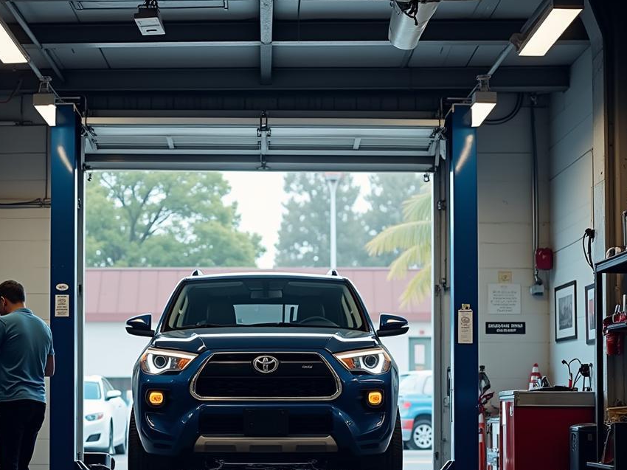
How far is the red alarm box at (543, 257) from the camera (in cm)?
1031.2
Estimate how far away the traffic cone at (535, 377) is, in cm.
1001.6
